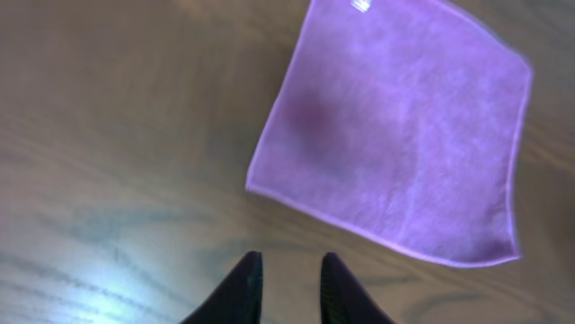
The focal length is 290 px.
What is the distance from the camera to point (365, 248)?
284 mm

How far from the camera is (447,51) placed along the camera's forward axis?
35.6 cm

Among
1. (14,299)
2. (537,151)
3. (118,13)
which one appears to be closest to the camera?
(14,299)

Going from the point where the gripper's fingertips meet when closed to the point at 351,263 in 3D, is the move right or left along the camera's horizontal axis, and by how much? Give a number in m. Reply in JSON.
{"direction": "right", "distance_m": 0.059}

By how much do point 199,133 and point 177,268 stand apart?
11.6cm

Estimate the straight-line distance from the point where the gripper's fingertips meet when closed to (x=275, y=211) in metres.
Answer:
0.17

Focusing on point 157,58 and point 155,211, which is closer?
point 155,211

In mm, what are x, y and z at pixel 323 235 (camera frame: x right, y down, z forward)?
(31, 68, 275)

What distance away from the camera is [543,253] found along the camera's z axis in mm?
342

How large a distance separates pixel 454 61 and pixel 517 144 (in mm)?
131

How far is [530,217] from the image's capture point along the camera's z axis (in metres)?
0.35

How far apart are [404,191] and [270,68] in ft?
0.61

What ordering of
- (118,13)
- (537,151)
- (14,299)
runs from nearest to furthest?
1. (14,299)
2. (118,13)
3. (537,151)

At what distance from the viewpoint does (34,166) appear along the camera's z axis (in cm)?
22.4

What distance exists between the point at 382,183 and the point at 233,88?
0.18 meters

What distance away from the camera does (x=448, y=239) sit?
31.0 centimetres

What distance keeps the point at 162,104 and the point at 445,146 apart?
0.30m

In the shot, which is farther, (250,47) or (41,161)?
(250,47)

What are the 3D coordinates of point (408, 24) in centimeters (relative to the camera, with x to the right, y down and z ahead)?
(14.1, -16.5, 34.7)

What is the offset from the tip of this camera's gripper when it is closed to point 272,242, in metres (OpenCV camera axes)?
(-0.015, 0.038, 0.167)

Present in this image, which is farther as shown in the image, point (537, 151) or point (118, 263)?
point (537, 151)

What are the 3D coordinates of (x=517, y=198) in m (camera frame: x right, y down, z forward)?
(0.273, 0.043, 0.346)

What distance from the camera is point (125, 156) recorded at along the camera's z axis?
242 millimetres

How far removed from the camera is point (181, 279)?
0.24 meters

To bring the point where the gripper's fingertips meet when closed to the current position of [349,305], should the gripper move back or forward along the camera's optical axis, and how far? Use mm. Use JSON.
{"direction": "back", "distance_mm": 35}

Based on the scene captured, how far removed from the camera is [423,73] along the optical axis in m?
0.34

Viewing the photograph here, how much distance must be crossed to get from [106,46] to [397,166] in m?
0.30
